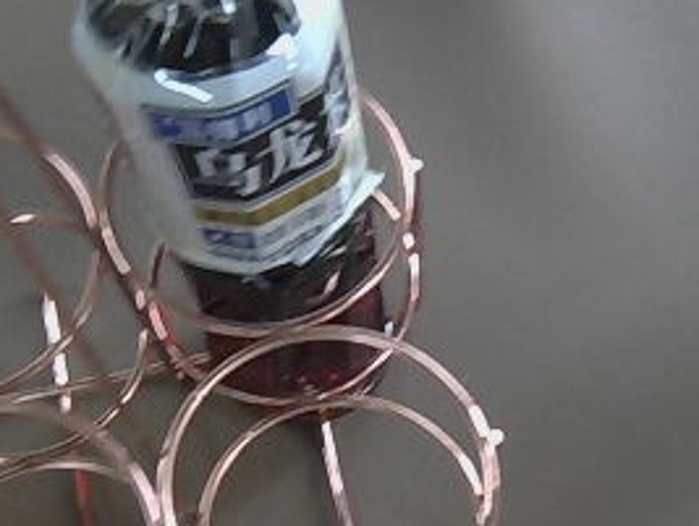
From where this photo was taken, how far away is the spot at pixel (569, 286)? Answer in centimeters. 45.3
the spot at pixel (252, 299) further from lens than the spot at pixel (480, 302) no
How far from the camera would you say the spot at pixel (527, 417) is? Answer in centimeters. 43.2
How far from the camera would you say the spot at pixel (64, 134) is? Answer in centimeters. 49.1
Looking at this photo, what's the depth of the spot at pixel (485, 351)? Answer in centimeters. 44.4
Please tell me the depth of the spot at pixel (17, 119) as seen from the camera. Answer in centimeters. 48.9
